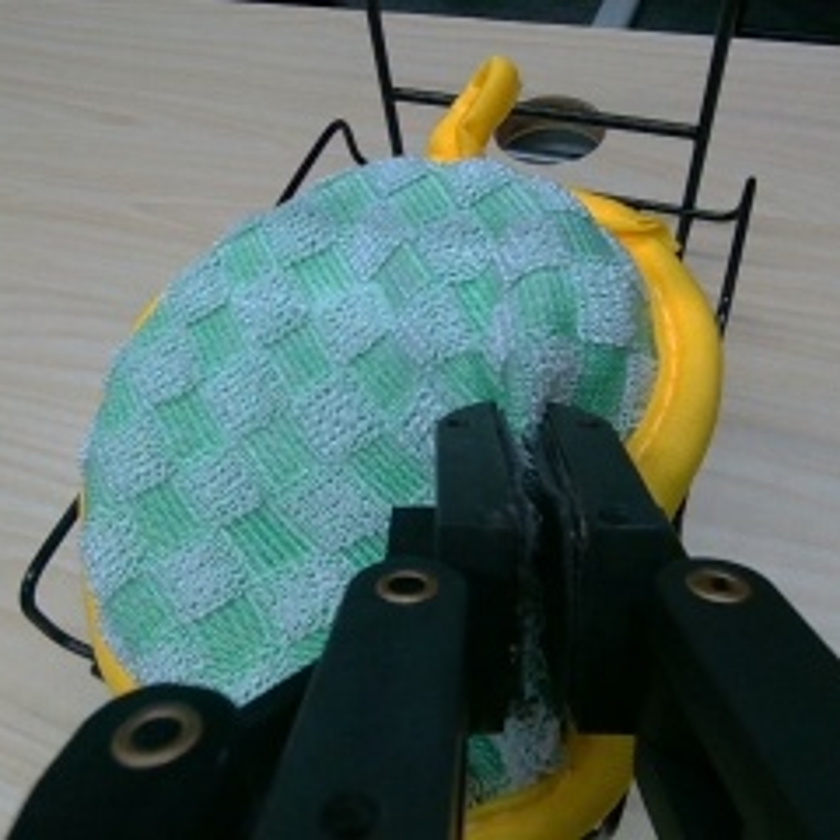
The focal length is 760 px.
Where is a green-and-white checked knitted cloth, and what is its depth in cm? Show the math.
Pixel: (428, 292)
Edge pixels: (87, 579), (589, 217)
Size in pixels = sqrt((589 - 87)^2 + (579 - 217)^2) = 619 px
True size ≈ 10.2 cm
Depth = focal length * true size / size in pixels = 760 * 10.2 / 619 = 12.5 cm
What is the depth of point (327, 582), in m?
0.104
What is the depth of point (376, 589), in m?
0.071
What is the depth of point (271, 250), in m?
0.142
